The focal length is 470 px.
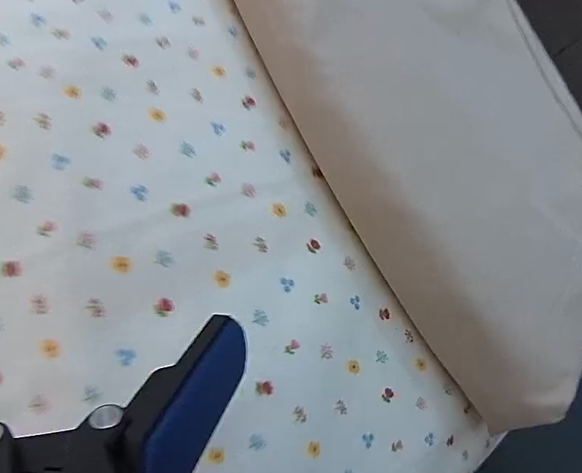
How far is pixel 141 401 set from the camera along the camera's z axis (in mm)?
86

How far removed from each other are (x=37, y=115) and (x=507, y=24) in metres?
0.458

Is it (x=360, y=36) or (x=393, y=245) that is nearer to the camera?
(x=393, y=245)

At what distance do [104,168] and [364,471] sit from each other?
19.5cm

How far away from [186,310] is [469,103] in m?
0.270

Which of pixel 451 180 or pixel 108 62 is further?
pixel 451 180

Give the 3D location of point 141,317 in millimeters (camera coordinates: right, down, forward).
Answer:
(-67, 35, 196)

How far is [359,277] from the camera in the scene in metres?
0.262

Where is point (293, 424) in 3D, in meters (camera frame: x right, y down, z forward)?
(-0.003, 0.089, 0.211)

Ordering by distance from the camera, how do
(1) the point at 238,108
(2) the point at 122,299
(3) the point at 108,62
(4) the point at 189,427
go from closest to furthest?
(4) the point at 189,427
(2) the point at 122,299
(3) the point at 108,62
(1) the point at 238,108

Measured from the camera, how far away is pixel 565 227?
35.2 cm

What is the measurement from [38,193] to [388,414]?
20.6 centimetres

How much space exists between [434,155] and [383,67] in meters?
0.070

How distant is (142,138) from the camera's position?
22.4 cm

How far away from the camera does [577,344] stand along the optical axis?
0.916 ft

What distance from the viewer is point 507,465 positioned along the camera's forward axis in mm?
631

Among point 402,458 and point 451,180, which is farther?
point 451,180

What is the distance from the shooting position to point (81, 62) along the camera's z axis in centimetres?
21.8

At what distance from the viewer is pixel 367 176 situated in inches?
9.89

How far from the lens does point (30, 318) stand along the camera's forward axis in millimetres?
167

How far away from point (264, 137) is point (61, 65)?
0.401ft

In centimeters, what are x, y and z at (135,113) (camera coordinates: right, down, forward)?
(-8.2, -5.9, 22.6)

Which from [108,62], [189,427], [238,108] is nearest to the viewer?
[189,427]
